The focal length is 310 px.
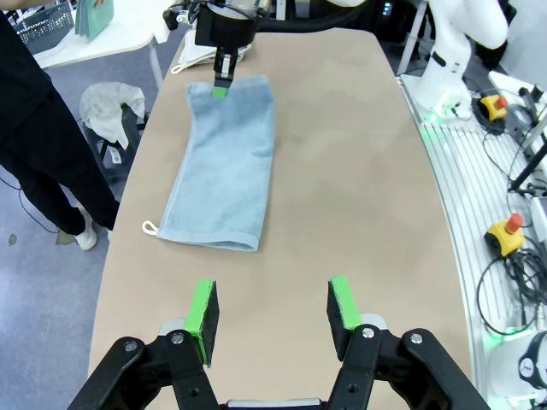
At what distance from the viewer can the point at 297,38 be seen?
814 mm

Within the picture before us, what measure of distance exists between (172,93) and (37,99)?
42.6 centimetres

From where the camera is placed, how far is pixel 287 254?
18.90 inches

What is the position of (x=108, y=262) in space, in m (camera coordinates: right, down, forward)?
(-0.276, 0.087, 0.467)

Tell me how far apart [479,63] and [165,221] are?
3332 millimetres

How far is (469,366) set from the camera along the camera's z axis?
1.241 ft

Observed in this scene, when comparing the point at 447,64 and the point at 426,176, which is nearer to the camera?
the point at 426,176

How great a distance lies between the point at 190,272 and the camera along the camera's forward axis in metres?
0.462

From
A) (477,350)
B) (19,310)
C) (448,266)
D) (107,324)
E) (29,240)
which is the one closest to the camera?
(107,324)

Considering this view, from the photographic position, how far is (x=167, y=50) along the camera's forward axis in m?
2.330

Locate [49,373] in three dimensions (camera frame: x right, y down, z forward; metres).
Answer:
(-1.087, 0.797, 1.078)

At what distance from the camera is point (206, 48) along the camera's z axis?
0.737 metres

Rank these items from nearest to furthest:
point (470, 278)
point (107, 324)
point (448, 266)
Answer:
1. point (107, 324)
2. point (448, 266)
3. point (470, 278)

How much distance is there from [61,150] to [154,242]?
63.2 centimetres

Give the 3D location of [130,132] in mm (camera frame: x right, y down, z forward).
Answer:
(-685, -378, 1359)

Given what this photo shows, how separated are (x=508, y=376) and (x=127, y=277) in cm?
73.3

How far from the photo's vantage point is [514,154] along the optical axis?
2.622 feet

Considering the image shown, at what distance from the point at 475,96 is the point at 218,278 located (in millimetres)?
1085

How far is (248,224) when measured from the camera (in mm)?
505

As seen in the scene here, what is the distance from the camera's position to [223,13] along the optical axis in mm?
350

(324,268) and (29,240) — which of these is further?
(29,240)

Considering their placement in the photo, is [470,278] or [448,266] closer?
[448,266]

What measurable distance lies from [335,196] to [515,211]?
1.972 feet
